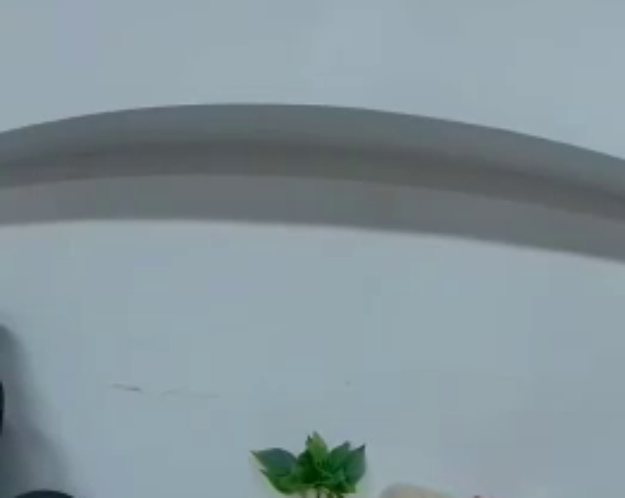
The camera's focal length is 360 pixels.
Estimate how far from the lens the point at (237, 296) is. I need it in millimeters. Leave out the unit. 738
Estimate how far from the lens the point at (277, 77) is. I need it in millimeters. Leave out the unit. 636
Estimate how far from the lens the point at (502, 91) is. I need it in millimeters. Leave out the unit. 576
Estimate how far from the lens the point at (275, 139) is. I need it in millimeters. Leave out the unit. 750
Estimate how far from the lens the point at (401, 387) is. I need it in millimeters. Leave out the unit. 648
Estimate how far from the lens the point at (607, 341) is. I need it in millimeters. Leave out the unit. 588
